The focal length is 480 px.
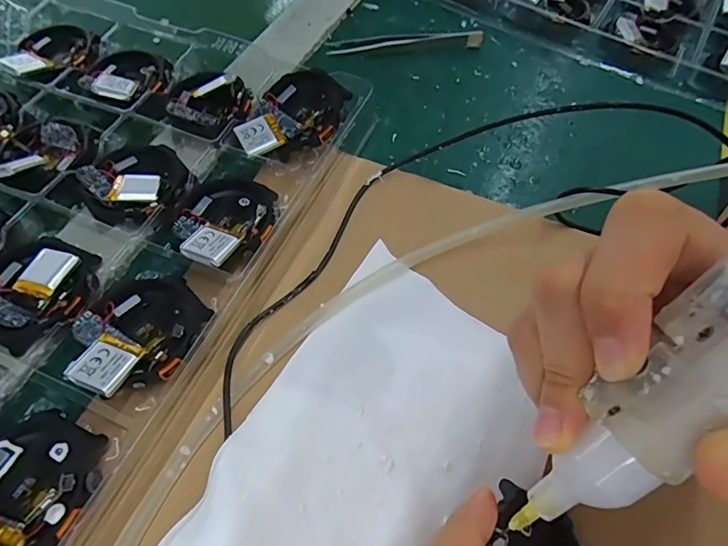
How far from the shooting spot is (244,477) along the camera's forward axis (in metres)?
0.179

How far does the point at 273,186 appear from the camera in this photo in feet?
0.857

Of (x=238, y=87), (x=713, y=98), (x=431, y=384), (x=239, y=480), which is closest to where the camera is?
(x=239, y=480)

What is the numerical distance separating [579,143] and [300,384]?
0.242m

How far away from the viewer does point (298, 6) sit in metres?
0.360

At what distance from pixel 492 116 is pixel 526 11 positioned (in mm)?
106

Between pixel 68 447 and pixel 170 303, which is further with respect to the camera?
pixel 170 303

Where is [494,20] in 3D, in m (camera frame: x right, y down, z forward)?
(0.101, -0.197, 0.371)

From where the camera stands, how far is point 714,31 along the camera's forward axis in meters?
0.362

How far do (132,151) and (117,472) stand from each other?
167 mm

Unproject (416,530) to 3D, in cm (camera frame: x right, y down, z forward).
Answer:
(2.0, 9.7, 17.9)

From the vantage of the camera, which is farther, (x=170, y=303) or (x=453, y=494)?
(x=170, y=303)

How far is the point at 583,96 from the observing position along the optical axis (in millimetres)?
339

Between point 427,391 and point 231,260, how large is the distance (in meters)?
0.109

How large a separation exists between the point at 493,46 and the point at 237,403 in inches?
12.31

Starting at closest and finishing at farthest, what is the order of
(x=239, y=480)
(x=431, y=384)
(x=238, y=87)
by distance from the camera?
(x=239, y=480) → (x=431, y=384) → (x=238, y=87)

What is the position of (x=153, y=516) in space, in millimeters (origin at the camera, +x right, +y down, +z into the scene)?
(-79, 91, 179)

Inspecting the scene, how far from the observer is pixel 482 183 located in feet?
0.930

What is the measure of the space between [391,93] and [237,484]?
0.840 ft

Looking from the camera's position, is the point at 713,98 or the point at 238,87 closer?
the point at 238,87

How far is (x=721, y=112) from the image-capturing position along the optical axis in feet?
1.087

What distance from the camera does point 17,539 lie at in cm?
15.7

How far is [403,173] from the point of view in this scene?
278 millimetres
